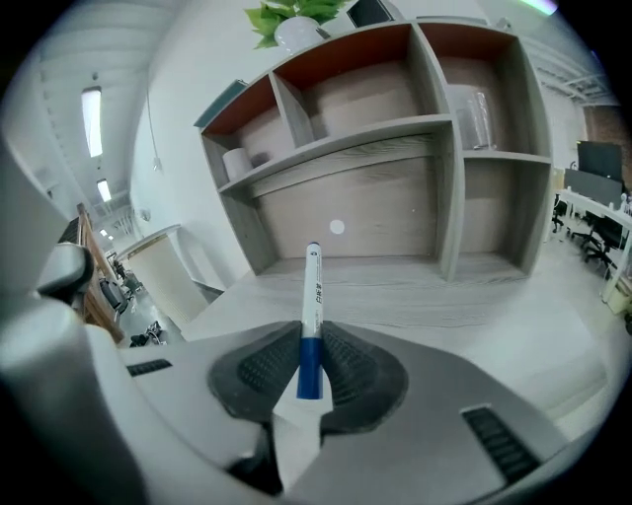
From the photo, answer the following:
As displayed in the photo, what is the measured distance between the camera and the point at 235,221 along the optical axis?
1.576 ft

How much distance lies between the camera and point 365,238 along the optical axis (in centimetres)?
45.6

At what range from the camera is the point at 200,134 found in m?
0.337

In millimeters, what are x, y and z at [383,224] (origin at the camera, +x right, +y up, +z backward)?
(207, 77, -411)

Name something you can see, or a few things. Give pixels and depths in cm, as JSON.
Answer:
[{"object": "marker", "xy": [311, 297], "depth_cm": 12.3}]

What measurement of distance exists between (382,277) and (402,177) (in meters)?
0.269

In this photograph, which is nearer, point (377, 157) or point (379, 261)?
point (377, 157)

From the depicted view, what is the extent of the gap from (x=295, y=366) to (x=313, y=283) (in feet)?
0.226

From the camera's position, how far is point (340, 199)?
1.408ft

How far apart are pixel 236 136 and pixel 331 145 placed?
0.423m

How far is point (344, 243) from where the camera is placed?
0.497m

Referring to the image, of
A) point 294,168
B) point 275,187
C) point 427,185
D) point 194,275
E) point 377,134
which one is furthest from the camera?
point 194,275

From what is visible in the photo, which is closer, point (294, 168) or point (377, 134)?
point (377, 134)

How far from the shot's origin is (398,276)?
352mm

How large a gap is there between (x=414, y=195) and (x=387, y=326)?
0.329 metres

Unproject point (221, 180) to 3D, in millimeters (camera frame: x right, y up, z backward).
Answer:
(-306, 233, -426)

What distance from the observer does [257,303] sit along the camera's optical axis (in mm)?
406

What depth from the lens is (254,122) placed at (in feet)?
1.308
